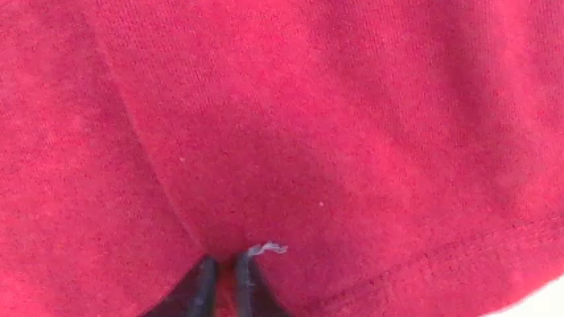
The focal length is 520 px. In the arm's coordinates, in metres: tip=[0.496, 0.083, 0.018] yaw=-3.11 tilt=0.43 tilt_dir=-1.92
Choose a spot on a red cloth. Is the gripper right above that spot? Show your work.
Red cloth: pixel (78, 90)
Going straight down, the gripper lands at: (223, 262)
Error right in the picture ≈ -0.033 m
Error up in the picture ≈ 0.053 m
Picture right, in the arm's axes = (cos(yaw), sin(yaw)) = (cos(-3.11), sin(-3.11)) = (-1.000, -0.032)
Picture up, in the arm's axes = (-sin(yaw), cos(yaw)) = (0.032, -1.000)
Move = error right × picture right + error up × picture up = -0.033 × (-1.000, -0.032) + 0.053 × (0.032, -1.000) = (0.035, -0.052) m
New position = tip + move = (0.496, 0.083) + (0.035, -0.052) = (0.531, 0.031) m
Length of the move = √(0.035² + (-0.052)²) = 0.063 m
Lined up (within 0.02 m)? 0.063 ≥ 0.02, so no
